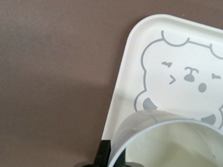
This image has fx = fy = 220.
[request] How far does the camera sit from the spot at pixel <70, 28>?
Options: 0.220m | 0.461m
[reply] 0.220m
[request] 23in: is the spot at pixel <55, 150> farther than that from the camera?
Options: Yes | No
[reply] No
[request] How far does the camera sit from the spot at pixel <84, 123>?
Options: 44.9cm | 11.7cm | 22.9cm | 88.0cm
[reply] 22.9cm
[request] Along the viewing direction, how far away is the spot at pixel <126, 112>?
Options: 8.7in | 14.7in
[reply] 8.7in
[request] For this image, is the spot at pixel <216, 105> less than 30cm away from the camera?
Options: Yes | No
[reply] Yes
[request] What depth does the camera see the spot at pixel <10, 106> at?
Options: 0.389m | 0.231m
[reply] 0.231m
